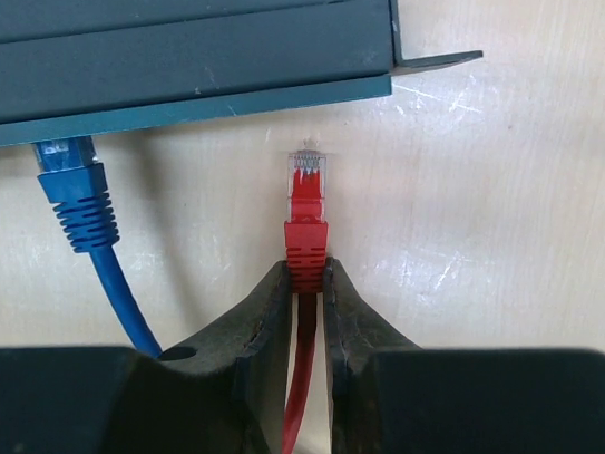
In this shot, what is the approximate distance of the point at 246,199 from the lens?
14.8 cm

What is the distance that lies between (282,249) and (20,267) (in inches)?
3.48

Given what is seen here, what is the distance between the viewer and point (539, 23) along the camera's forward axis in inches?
5.29

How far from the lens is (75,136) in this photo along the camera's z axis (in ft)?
0.329

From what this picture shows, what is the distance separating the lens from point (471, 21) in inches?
5.27

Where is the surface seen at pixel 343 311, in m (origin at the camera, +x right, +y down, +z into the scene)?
(0.009, 0.019, 0.098)

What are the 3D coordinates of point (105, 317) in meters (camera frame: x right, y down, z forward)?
(-0.069, 0.032, 0.158)

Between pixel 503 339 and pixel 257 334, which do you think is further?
pixel 503 339

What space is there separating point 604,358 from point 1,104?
0.380 ft

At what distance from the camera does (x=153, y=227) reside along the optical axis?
0.492 ft

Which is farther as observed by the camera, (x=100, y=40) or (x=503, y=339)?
(x=503, y=339)

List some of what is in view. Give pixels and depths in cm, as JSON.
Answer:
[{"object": "blue plug", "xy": [74, 183], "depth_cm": 11.4}, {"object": "red plastic plug", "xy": [306, 211], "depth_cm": 13.6}, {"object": "flat dark teal metal box", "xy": [177, 44], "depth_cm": 9.5}, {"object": "bracket ear", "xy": [439, 58], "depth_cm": 9.9}, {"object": "switch", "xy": [188, 66], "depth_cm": 9.6}]

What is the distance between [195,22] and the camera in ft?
0.308

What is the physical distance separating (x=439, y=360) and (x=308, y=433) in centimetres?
15.7

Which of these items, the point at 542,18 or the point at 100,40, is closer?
the point at 100,40

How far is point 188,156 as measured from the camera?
5.65 inches

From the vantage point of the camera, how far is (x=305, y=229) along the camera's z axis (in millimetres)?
134
